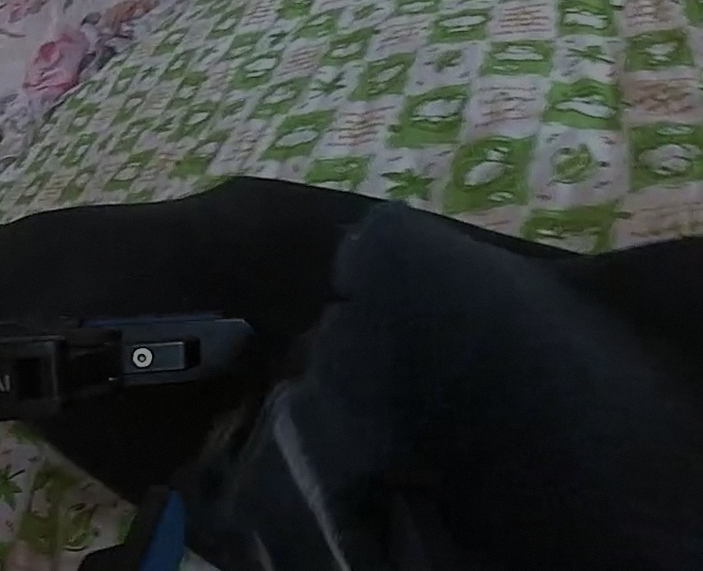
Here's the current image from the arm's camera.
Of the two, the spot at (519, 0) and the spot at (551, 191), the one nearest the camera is the spot at (551, 191).
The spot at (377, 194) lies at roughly 0.27 m from the camera.
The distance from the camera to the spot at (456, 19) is 0.34 m.
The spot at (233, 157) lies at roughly 0.35 m from the camera.
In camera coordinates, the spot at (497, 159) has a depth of 0.25 m.
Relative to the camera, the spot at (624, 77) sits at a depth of 0.25 m.
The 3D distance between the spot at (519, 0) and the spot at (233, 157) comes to 0.21 m.
